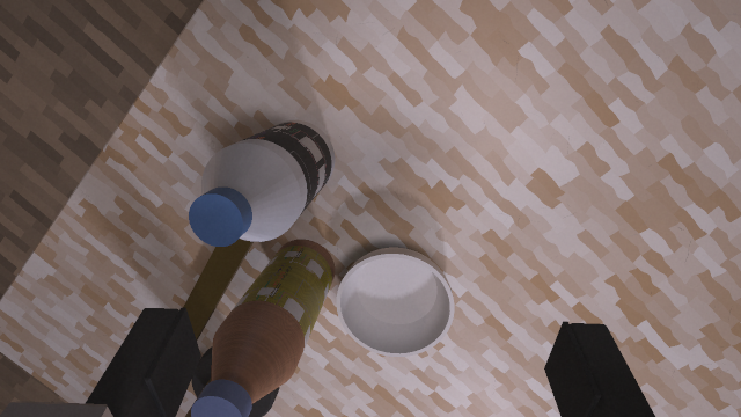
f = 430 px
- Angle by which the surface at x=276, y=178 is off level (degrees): 58
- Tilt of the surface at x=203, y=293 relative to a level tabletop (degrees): 0
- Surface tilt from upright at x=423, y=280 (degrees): 90
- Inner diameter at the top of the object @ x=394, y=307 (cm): 9.5
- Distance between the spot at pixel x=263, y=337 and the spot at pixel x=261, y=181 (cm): 10.0
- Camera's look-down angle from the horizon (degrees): 70
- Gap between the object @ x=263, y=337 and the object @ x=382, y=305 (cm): 0.8
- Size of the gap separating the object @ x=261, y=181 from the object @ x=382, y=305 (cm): 6.7
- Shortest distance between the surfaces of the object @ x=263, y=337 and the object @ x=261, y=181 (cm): 4.4
